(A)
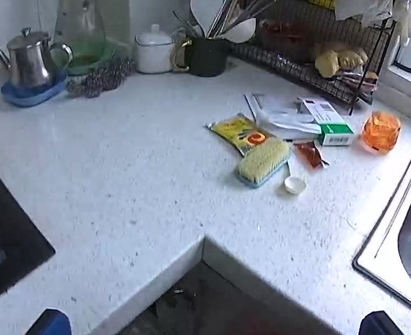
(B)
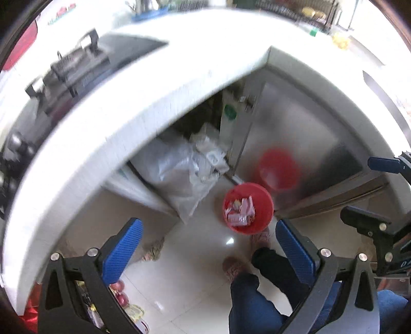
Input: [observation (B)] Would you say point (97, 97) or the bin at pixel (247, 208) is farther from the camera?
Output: bin at pixel (247, 208)
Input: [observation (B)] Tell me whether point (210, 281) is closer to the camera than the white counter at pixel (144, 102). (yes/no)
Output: No.
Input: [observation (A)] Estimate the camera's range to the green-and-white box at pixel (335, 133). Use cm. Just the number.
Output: 53.3
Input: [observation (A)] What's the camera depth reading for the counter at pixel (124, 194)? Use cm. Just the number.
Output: 42.4
